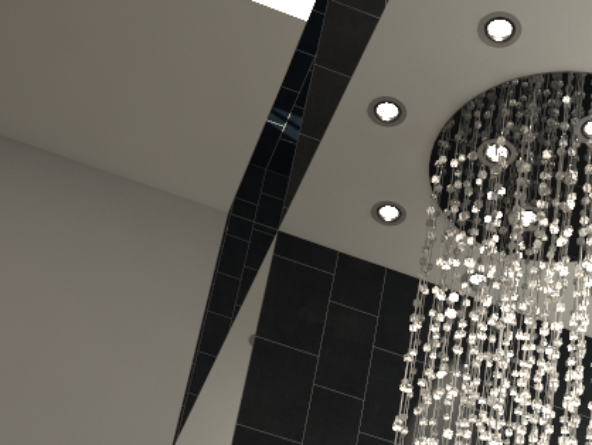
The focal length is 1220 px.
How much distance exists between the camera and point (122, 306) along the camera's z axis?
6.55 m

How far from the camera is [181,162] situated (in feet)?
22.6

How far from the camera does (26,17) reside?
6.32 m

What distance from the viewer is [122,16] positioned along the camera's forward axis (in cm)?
621

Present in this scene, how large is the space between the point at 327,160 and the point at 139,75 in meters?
1.04

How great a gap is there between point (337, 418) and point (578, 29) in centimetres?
219

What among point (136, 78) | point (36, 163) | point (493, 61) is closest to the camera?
point (493, 61)

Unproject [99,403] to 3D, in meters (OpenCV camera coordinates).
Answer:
(-0.99, 0.88, 6.17)

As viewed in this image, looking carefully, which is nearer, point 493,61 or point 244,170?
point 493,61

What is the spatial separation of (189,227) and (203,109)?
715mm

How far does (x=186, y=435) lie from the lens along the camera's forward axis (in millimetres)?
6202

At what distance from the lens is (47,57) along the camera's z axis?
6483 millimetres

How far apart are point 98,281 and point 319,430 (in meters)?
1.40

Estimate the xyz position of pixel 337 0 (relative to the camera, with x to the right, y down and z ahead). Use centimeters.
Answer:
(18, -94, 595)

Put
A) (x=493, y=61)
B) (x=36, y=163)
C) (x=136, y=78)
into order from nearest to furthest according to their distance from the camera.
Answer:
1. (x=493, y=61)
2. (x=136, y=78)
3. (x=36, y=163)

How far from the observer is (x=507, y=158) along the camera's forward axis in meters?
6.46

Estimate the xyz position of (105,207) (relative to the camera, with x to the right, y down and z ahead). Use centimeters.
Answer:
(-103, -7, 689)

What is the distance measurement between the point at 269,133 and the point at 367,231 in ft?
2.75

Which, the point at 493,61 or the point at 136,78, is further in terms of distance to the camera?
the point at 136,78

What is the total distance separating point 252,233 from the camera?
7.10 meters

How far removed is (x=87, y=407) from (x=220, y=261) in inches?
48.0

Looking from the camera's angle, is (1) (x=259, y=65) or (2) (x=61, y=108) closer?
(1) (x=259, y=65)

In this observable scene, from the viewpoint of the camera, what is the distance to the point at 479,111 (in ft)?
20.6
